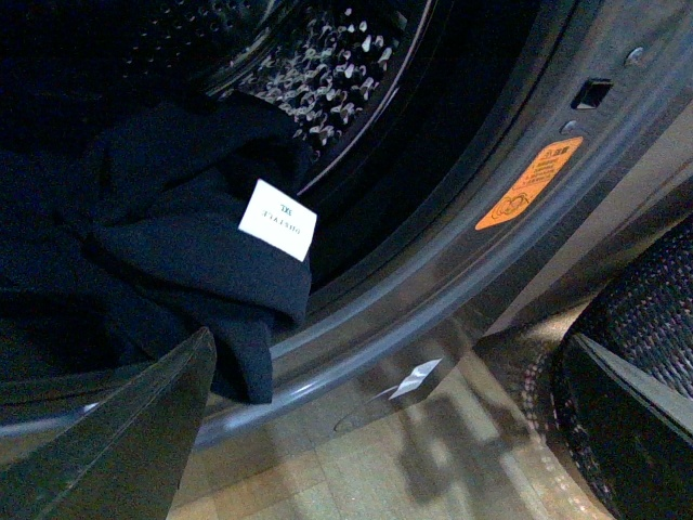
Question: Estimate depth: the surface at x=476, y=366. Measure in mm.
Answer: 682

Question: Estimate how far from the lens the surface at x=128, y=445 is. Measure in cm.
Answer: 6.8

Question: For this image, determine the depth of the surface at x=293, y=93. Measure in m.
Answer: 0.568

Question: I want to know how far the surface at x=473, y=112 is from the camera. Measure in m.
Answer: 0.213

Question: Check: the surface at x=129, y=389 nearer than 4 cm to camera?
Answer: no

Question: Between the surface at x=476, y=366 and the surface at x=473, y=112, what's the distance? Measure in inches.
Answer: 21.4

